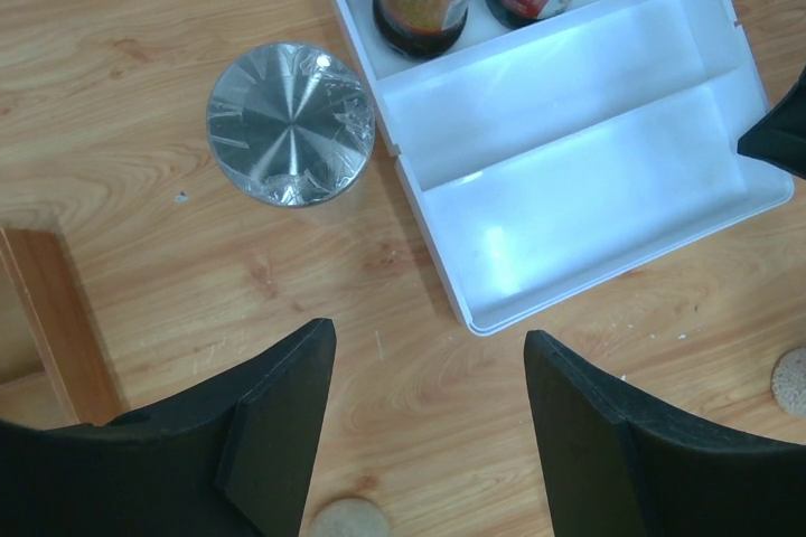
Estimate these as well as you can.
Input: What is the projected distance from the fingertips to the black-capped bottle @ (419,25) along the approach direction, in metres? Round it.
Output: ~0.24 m
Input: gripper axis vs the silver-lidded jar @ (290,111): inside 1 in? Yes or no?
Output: no
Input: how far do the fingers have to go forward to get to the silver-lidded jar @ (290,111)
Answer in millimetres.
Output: ~97 mm
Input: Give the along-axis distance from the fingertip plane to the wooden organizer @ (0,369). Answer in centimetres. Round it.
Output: ~7 cm
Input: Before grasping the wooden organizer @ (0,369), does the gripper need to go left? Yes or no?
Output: yes
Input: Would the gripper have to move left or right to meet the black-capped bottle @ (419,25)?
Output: left
